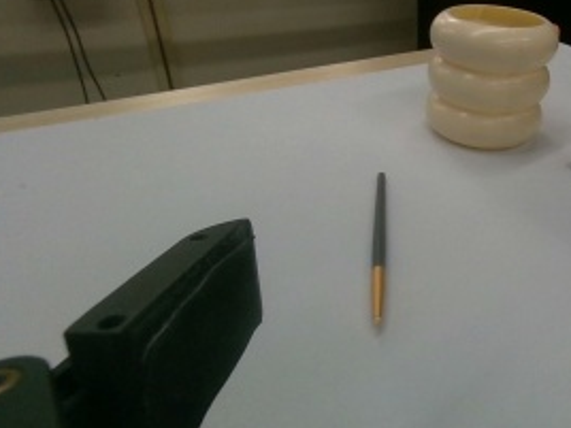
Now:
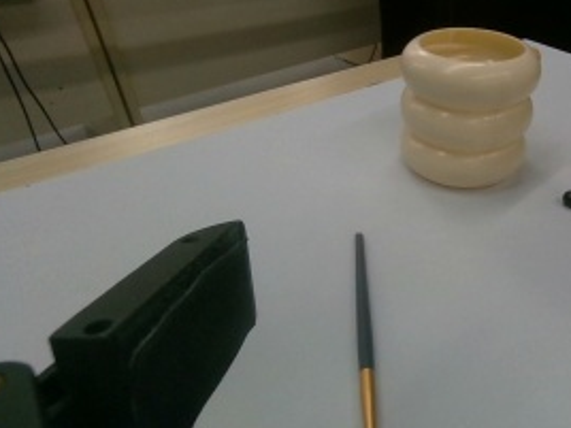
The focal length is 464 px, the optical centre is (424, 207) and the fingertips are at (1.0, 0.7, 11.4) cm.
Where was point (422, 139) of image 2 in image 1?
[447, 101]
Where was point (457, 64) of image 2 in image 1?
[482, 29]
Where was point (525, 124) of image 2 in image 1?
[541, 93]
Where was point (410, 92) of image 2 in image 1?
[437, 58]
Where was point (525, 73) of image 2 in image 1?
[542, 41]
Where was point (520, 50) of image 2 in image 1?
[540, 22]
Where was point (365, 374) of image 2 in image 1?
[376, 271]
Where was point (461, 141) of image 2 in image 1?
[482, 102]
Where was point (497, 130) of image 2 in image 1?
[515, 94]
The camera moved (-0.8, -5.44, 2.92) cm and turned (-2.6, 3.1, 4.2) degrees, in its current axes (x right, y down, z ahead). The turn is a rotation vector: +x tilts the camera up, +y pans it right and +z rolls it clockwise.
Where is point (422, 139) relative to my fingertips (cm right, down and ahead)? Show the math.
Match in image 1: (447, 101)
Lens distortion: small
Without the rotation = (447, 101) rotated by (2.6, -3.1, -4.2) degrees = (413, 78)
Parallax in y = 78 - 139 = -61 px
Pixels from centre = 78 - 207 = -129 px
Depth = (focal length * move down - pixels from centre * move ahead) / parallax = (464 * (-5.44) - (-129) * 2.92) / (-61) = (-2524.16 - (-376.68)) / (-61) = -2147.48 / (-61) = 35.2 cm
Right of the camera = (x - centre x) * depth / focal length = (422 - 424) * 35.2 / 464 = -0.2 cm
Down from the camera = (y - centre y) * depth / focal length = (139 - 207) * 35.2 / 464 = -5.2 cm
From the fingertips = (right, down, depth) - fingertips = (-0.2, -5.2, 35.2) - (1.0, 0.7, 11.4) = (-1.2, -5.9, 23.8) cm
Between the fingers? no
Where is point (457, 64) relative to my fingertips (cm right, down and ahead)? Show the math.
Match in image 1: (482, 29)
Lens distortion: small
Without the rotation = (482, 29) rotated by (2.6, -3.1, -4.2) degrees = (443, 2)
Parallax in y = 2 - 64 = -62 px
Pixels from centre = 2 - 207 = -205 px
Depth = (focal length * move down - pixels from centre * move ahead) / parallax = (464 * (-5.44) - (-205) * 2.92) / (-62) = (-2524.16 - (-598.6)) / (-62) = -1925.56 / (-62) = 31.1 cm
Right of the camera = (x - centre x) * depth / focal length = (457 - 424) * 31.1 / 464 = 2.2 cm
Down from the camera = (y - centre y) * depth / focal length = (64 - 207) * 31.1 / 464 = -9.6 cm
From the fingertips = (right, down, depth) - fingertips = (2.2, -9.6, 31.1) - (1.0, 0.7, 11.4) = (1.2, -10.3, 19.7) cm
Between the fingers? no
